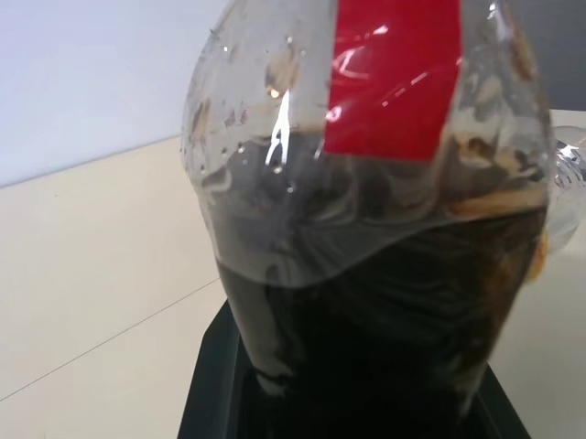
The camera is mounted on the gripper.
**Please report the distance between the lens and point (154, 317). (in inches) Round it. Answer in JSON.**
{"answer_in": 9}

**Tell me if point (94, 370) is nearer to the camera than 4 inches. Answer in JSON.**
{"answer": false}

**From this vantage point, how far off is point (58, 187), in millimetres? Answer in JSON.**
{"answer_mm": 447}

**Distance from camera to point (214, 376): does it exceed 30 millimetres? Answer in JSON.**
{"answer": true}

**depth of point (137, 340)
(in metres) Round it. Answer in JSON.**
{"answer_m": 0.20}

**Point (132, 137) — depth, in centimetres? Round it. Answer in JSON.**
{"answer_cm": 55}

